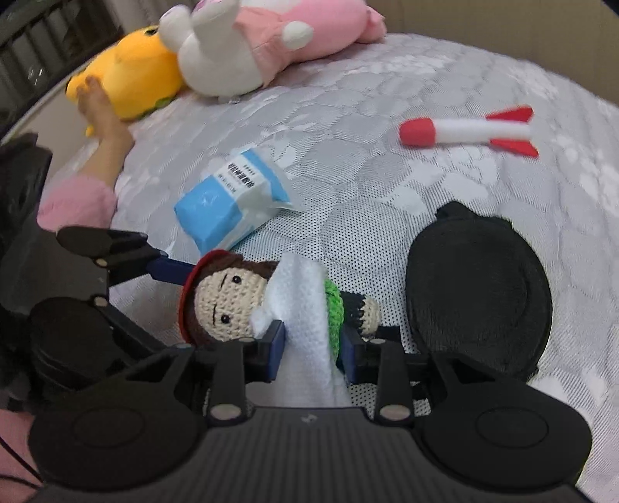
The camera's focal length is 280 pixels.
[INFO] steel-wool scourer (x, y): No steel-wool scourer visible.
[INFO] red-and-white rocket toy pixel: column 468, row 131
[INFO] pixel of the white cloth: column 305, row 305
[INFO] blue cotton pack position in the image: column 228, row 204
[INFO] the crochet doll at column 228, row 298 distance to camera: 7 inches.
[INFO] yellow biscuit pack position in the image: Not in this picture.
